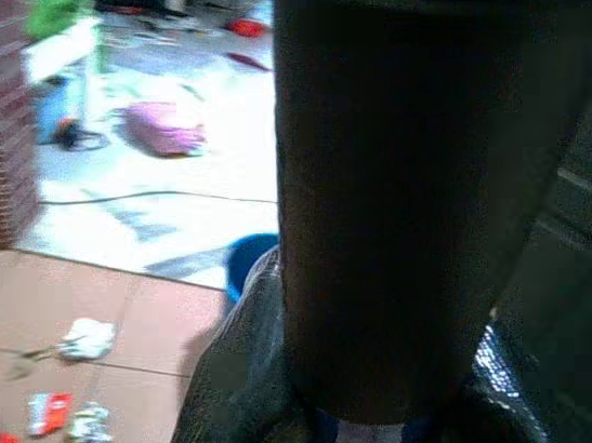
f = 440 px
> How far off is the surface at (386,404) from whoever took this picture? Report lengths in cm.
Estimated at 6.0 cm.
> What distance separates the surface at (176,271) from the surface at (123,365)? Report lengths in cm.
About 30.2 cm apart.
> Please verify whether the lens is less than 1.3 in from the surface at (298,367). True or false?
false
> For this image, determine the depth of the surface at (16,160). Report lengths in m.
Approximately 1.048 m.
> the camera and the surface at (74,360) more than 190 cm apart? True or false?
false
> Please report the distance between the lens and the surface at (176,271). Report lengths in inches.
It's about 46.9 in away.
